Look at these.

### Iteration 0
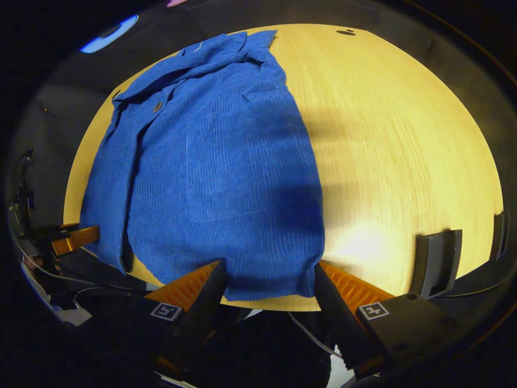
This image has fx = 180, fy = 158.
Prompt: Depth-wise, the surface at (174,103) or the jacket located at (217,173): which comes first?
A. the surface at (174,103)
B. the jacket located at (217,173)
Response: B

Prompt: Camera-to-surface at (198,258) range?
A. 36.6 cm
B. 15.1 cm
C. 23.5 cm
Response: B


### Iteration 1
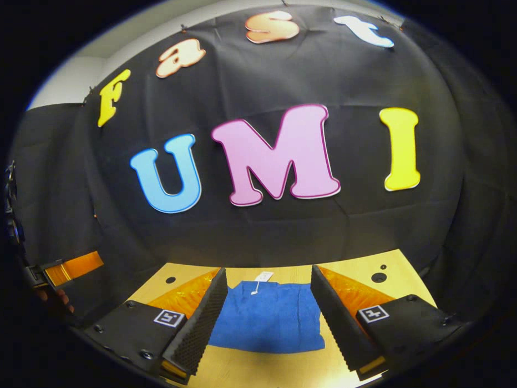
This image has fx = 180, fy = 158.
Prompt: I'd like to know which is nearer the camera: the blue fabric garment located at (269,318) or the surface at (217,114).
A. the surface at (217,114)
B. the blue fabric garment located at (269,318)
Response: B

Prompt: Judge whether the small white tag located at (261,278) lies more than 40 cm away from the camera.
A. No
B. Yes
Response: B

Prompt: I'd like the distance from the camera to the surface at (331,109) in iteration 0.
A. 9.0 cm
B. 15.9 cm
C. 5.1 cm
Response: B

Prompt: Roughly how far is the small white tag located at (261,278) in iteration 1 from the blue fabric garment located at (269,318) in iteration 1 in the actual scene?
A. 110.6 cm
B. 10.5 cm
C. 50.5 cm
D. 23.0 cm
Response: D

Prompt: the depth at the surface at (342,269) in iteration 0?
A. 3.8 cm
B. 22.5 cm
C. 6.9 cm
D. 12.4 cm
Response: D

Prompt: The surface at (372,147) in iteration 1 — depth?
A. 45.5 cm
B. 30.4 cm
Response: A

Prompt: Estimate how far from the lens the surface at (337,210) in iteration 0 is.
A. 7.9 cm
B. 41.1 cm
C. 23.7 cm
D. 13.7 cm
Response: D

